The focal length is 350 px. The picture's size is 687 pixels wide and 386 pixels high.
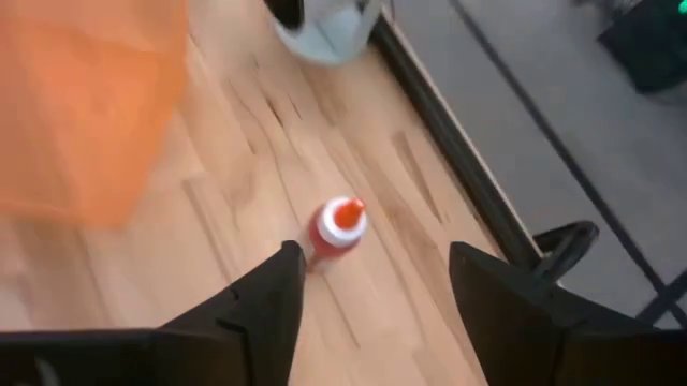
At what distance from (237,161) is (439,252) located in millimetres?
200

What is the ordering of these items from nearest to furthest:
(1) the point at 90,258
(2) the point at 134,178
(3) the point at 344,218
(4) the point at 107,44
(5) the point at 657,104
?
1. (3) the point at 344,218
2. (1) the point at 90,258
3. (2) the point at 134,178
4. (4) the point at 107,44
5. (5) the point at 657,104

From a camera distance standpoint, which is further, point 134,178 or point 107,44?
point 107,44

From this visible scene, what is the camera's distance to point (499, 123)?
1.62 m

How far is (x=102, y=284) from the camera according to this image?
0.24 meters

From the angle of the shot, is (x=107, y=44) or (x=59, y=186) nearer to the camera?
(x=59, y=186)

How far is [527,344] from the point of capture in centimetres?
6.9

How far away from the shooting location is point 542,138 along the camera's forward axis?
5.479ft

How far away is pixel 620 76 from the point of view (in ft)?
6.69

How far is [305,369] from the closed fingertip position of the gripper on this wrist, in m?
0.19

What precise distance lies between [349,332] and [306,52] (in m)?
0.27

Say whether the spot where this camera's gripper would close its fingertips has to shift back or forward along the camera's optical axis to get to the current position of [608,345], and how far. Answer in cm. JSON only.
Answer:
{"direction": "back", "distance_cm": 5.9}

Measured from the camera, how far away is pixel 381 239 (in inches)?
12.30

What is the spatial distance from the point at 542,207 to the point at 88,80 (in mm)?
1631

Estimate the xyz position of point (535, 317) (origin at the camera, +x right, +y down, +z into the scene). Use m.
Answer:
(0.036, 0.023, 0.066)

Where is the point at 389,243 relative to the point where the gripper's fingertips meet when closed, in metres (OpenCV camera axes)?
(0.030, 0.026, 0.204)

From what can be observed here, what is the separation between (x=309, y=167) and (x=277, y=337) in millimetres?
248

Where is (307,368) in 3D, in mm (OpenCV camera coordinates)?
(-27, 129, 257)

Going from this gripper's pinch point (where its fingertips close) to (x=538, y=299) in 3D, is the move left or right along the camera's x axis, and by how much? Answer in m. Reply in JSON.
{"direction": "right", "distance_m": 0.028}

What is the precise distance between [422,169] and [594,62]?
2296 millimetres

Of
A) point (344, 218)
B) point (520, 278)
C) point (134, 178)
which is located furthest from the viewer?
point (134, 178)

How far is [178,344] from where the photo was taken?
0.134ft

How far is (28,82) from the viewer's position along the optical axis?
274 millimetres

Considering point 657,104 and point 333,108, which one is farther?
point 657,104

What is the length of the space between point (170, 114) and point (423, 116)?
250 millimetres

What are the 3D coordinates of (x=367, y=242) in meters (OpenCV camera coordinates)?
(0.021, 0.042, 0.307)

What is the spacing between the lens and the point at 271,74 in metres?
0.34
